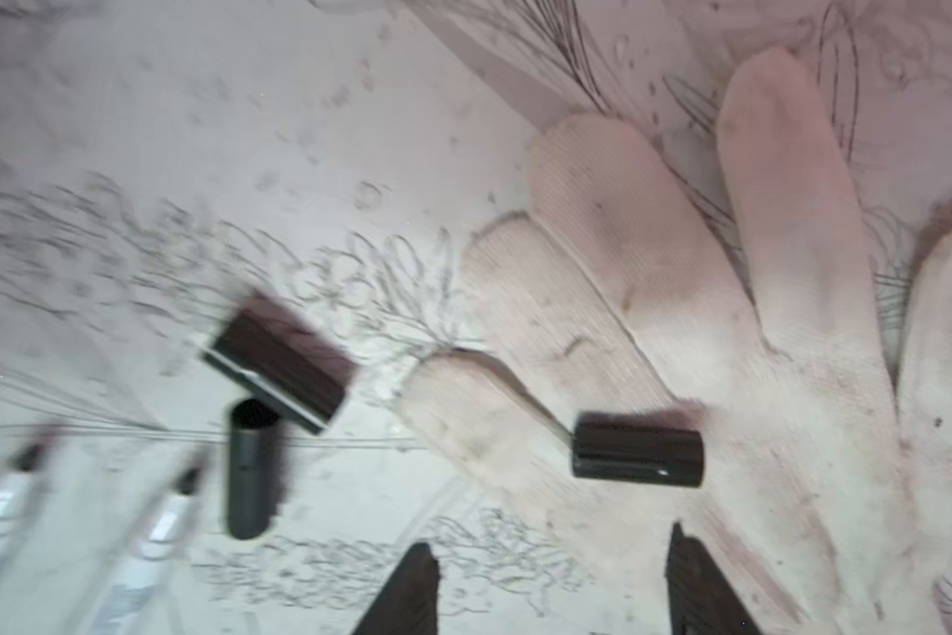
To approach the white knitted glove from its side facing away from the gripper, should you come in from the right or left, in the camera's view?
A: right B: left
A
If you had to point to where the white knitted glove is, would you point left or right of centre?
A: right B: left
A
